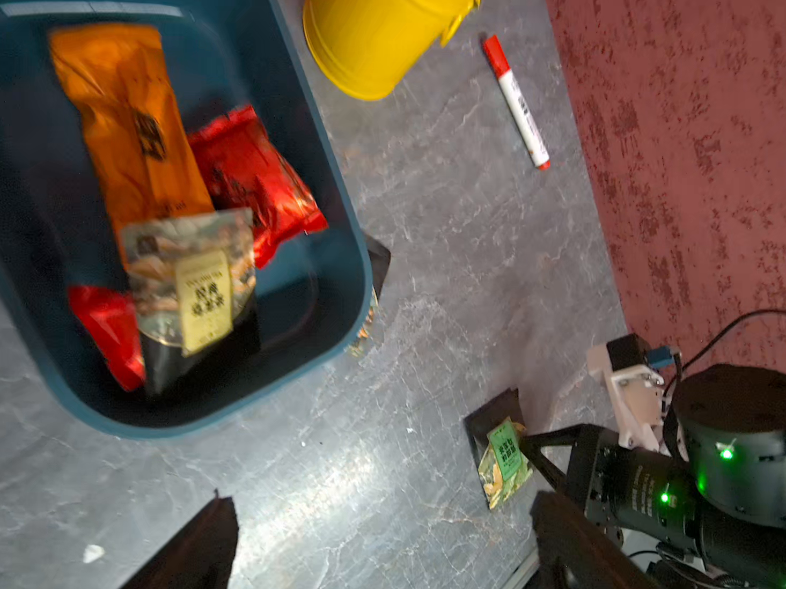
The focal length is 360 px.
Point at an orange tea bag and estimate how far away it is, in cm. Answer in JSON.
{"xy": [109, 59], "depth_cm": 19.7}
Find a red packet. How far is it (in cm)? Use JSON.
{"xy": [248, 175], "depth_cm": 21.9}
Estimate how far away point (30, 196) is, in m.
0.20
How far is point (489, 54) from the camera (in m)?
0.39
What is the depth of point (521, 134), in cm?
41.7
